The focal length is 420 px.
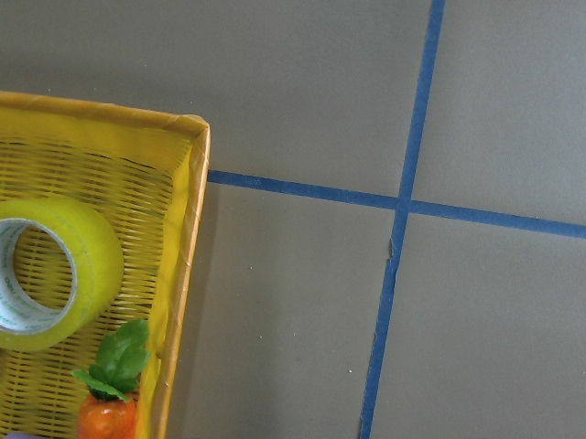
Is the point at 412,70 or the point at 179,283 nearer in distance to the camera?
the point at 179,283

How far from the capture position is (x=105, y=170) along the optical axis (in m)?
0.342

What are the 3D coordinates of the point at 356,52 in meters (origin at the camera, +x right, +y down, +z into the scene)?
(0.049, -0.131, 0.335)

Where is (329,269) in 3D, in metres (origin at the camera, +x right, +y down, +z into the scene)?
(0.028, 0.042, 0.344)

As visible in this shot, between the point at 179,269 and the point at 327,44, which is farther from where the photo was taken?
the point at 327,44

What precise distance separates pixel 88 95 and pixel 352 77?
21.5cm

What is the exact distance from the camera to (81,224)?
0.305m

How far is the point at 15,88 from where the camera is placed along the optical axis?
348 millimetres

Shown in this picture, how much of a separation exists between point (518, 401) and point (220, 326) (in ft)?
0.826

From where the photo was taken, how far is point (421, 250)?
13.41 inches

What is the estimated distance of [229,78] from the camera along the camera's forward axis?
0.340 m

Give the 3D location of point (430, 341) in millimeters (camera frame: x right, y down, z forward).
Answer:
(111, 101, 344)

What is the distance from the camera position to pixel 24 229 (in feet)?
1.116

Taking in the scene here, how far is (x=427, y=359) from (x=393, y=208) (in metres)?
0.127

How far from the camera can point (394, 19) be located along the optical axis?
332mm

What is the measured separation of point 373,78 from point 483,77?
0.283ft

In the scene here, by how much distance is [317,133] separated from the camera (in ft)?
1.114

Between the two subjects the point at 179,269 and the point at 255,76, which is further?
the point at 255,76

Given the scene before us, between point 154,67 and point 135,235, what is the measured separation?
5.40 inches

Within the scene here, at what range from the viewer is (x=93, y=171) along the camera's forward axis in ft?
1.120

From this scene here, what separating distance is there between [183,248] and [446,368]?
0.758 ft
